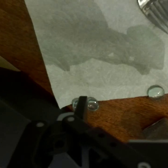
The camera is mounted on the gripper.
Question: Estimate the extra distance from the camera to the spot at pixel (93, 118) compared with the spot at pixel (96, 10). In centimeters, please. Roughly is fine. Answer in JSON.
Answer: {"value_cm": 6}

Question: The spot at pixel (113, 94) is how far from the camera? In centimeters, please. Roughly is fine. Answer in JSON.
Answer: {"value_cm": 23}

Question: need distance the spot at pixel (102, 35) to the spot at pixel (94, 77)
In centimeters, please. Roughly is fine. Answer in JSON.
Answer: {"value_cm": 5}

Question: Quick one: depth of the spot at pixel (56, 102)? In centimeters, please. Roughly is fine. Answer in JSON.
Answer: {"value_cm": 24}

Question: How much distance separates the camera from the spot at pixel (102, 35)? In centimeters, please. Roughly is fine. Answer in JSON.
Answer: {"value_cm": 20}

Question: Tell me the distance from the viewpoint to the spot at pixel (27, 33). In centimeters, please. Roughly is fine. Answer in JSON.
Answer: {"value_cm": 22}

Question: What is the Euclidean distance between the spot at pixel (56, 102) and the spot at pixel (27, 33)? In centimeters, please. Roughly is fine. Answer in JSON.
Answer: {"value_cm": 10}

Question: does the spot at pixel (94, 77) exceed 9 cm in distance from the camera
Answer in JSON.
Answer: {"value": true}

